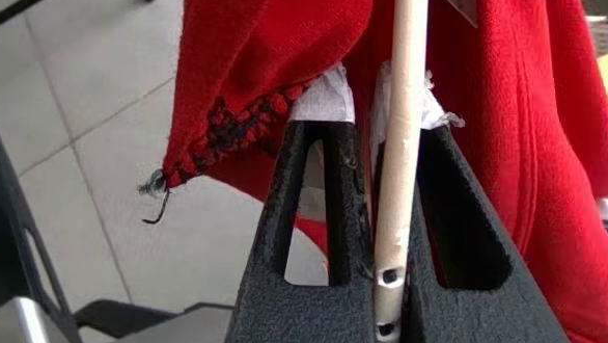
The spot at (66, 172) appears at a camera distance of 1.13 m.
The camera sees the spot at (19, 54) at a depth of 1.29 m.
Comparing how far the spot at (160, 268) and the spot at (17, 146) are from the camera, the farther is the spot at (17, 146).
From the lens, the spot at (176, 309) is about 0.96 m away.
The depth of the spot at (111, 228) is 1.05 m.
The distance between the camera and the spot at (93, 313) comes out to 0.74 m.
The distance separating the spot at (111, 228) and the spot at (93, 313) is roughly 0.33 m.
